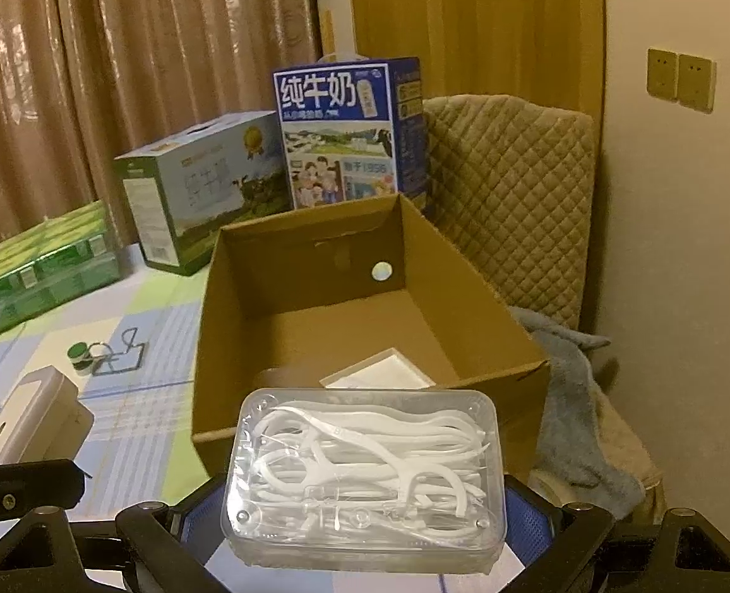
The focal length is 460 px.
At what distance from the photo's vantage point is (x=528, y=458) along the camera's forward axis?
298mm

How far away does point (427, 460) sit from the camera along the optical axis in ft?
0.400

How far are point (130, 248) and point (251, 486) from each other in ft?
2.818

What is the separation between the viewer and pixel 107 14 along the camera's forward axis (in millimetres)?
1226

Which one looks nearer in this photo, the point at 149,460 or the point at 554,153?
the point at 149,460

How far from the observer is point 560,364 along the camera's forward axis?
776 mm

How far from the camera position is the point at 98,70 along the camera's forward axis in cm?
131.1

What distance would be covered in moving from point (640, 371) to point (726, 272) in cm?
33.4

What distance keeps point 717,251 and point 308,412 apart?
757 millimetres

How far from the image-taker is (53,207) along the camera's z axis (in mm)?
1542

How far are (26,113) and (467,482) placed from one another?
6.293 feet

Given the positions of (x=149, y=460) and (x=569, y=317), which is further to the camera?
(x=569, y=317)

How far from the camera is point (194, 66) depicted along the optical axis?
139.9cm

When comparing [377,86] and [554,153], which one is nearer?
[377,86]

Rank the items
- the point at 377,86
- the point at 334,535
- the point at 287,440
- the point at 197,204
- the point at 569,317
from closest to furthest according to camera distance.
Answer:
the point at 334,535
the point at 287,440
the point at 377,86
the point at 197,204
the point at 569,317

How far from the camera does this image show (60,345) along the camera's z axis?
1.908 feet

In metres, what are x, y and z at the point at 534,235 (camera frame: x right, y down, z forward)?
(0.328, -0.125, 0.879)

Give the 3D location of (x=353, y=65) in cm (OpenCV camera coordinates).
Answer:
(-1.6, -34.1, 63.8)

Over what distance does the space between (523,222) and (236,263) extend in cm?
57.1

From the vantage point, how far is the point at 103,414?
1.481ft

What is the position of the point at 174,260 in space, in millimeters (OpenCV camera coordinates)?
(-296, -63, 699)

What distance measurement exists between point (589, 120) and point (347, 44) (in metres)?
0.487

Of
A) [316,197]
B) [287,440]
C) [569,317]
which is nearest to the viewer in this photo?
[287,440]
